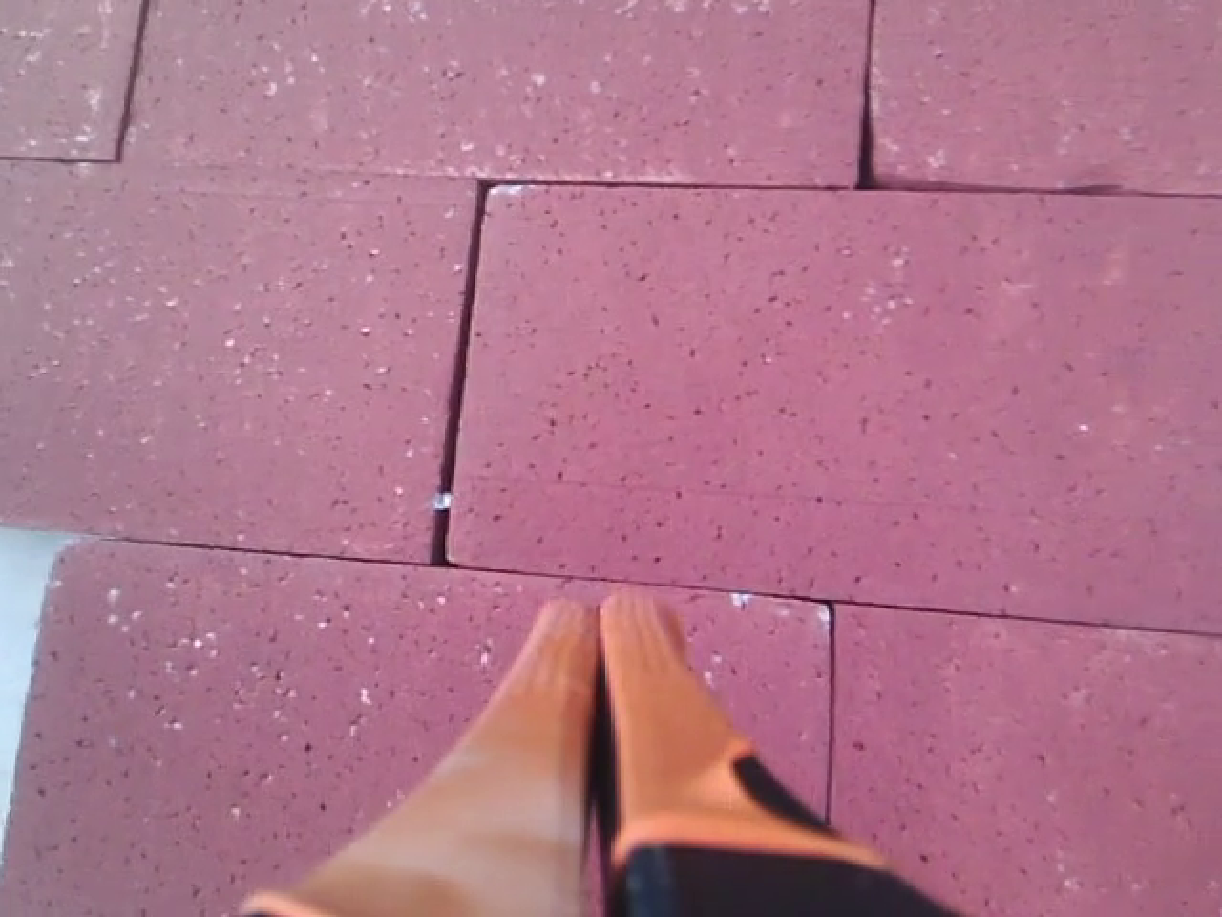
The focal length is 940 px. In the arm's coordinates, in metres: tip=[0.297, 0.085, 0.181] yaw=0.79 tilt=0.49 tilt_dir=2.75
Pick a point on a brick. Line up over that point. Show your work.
Brick: pixel (898, 400)
Spot straight below the gripper: (700, 585)
Gap right in the image ~ 0.055 m
Gap up in the image ~ 0.053 m
Image right, in the arm's axes = (cos(yaw), sin(yaw)) = (cos(0.79), sin(0.79)) = (0.704, 0.710)
Image up, in the arm's axes = (-sin(yaw), cos(yaw)) = (-0.710, 0.704)
Move = gap right * image right + gap up * image up = 0.055 * (0.704, 0.710) + 0.053 * (-0.710, 0.704) = (0.001, 0.076) m
Goal = tip + move = (0.297, 0.085) + (0.001, 0.076) = (0.298, 0.161) m
Distance to move = sqrt(0.001**2 + 0.076**2) = 0.076 m
Already lined up (within 0.02 m)? 0.076 >= 0.02, so no
